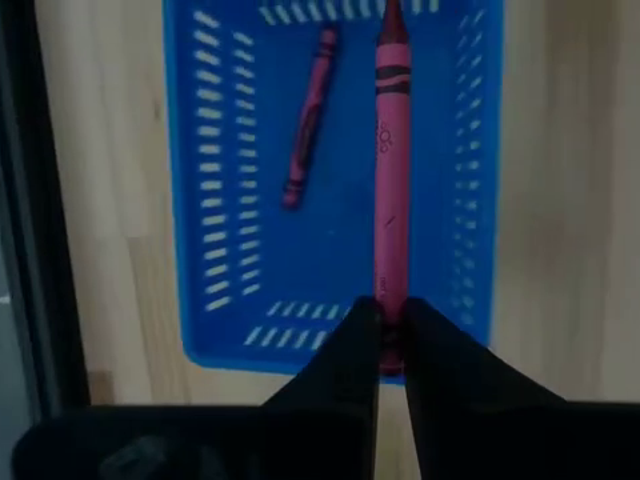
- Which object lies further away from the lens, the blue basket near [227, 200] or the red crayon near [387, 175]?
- The blue basket.
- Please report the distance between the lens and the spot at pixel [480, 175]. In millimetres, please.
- Around 135mm.
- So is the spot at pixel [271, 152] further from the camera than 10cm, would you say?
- Yes.
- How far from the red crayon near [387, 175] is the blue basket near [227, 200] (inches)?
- Around 4.4in.
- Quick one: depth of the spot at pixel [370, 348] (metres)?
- Around 0.075m.
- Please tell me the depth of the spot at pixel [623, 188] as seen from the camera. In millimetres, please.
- Around 169mm.
